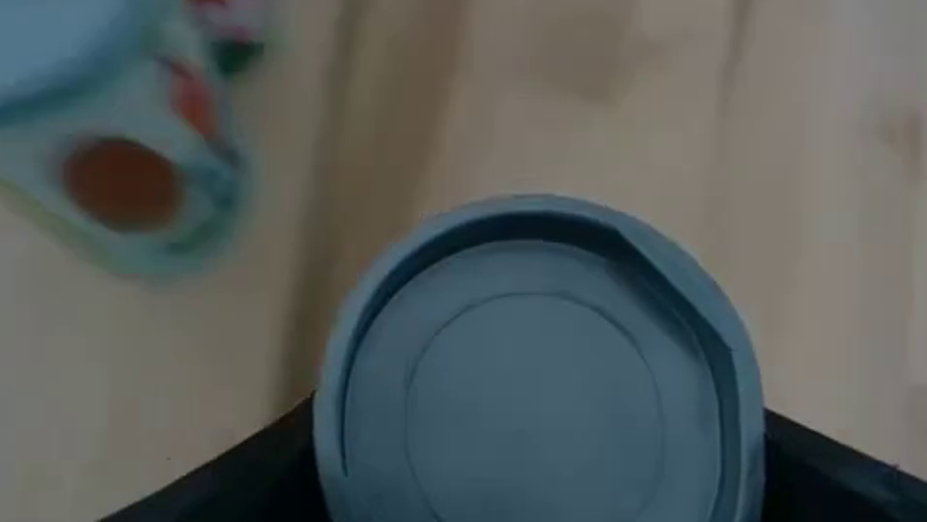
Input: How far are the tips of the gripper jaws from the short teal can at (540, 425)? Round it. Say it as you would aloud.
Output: Two centimetres.
